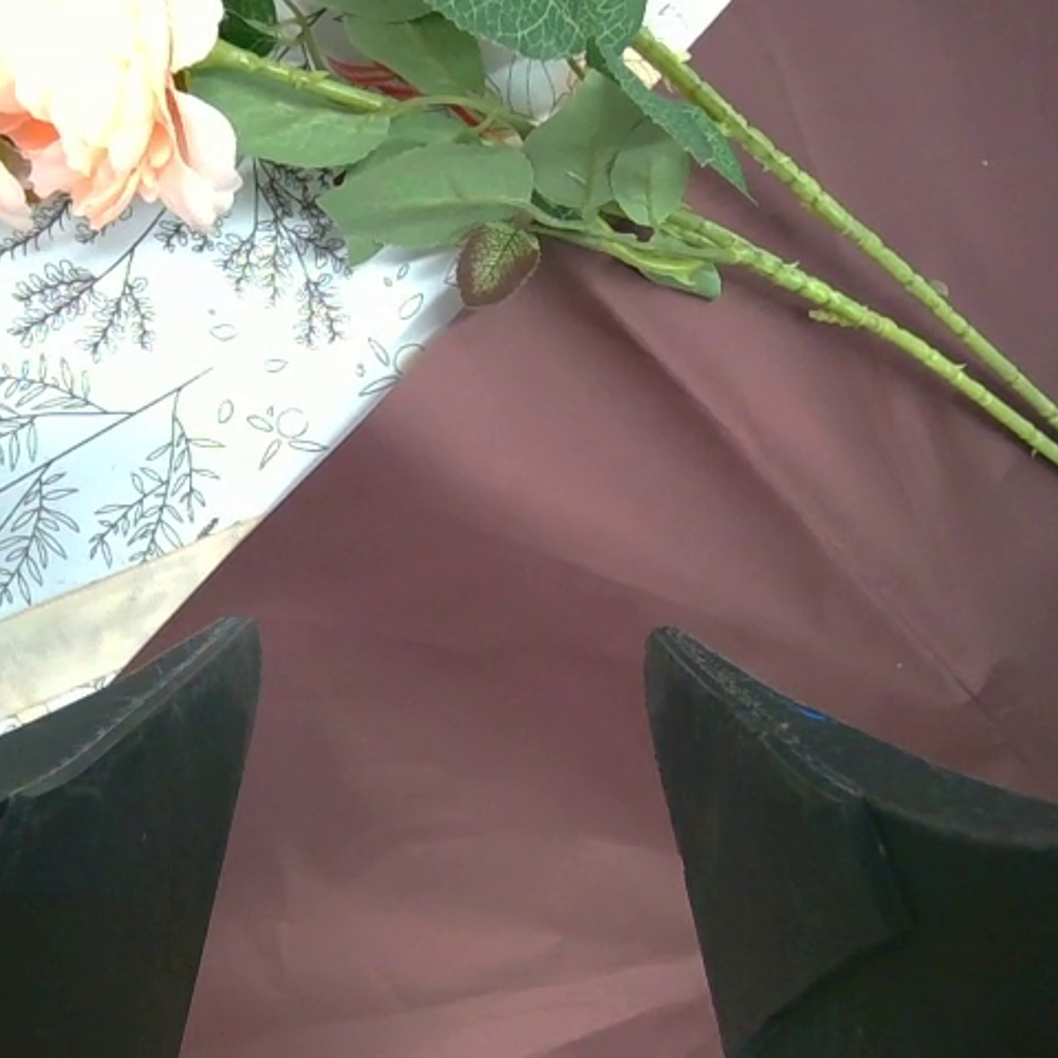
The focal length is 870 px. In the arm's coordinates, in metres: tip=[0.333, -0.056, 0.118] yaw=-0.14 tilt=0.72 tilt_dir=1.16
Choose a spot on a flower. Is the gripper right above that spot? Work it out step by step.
Flower: pixel (69, 78)
Spot straight below the gripper: (374, 537)
Offset right in the image ≈ -0.060 m
Offset up in the image ≈ 0.096 m
Image right, in the arm's axes = (cos(yaw), sin(yaw)) = (cos(-0.14), sin(-0.14)) = (0.990, -0.140)
Image up, in the arm's axes = (-sin(yaw), cos(yaw)) = (0.140, 0.990)
Move = offset right × image right + offset up × image up = -0.060 × (0.990, -0.140) + 0.096 × (0.140, 0.990) = (-0.046, 0.103) m
New position = tip + move = (0.333, -0.056) + (-0.046, 0.103) = (0.287, 0.047) m
Distance to move = √((-0.046)² + 0.103²) = 0.113 m
Lined up (within 0.02 m)? 0.113 ≥ 0.02, so no
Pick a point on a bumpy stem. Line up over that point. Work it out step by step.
Bumpy stem: pixel (657, 54)
Spot straight below the gripper: (374, 537)
Offset right in the image ≈ 0.068 m
Offset up in the image ≈ 0.122 m
Image right, in the arm's axes = (cos(yaw), sin(yaw)) = (cos(-0.14), sin(-0.14)) = (0.990, -0.140)
Image up, in the arm's axes = (-sin(yaw), cos(yaw)) = (0.140, 0.990)
Move = offset right × image right + offset up × image up = 0.068 × (0.990, -0.140) + 0.122 × (0.140, 0.990) = (0.084, 0.111) m
New position = tip + move = (0.333, -0.056) + (0.084, 0.111) = (0.417, 0.055) m
Distance to move = √(0.084² + 0.111²) = 0.139 m
Lined up already (within 0.02 m)? 0.139 ≥ 0.02, so no
